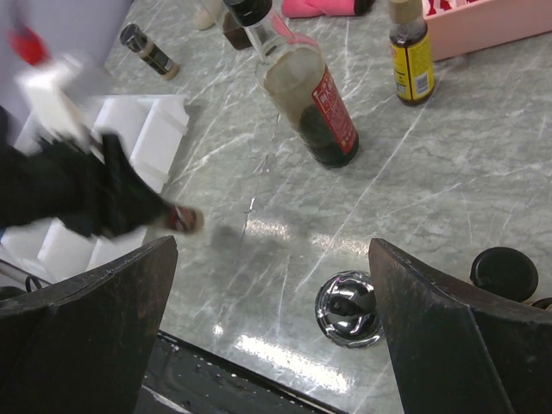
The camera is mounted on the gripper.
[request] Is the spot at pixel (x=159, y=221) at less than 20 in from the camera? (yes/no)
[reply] yes
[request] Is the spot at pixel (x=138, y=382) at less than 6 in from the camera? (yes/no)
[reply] yes
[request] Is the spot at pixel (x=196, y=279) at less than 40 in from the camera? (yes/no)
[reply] yes
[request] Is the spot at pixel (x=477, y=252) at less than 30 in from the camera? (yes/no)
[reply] yes
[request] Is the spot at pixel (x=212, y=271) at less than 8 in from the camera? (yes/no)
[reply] no
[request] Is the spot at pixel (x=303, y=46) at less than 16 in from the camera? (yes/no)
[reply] yes
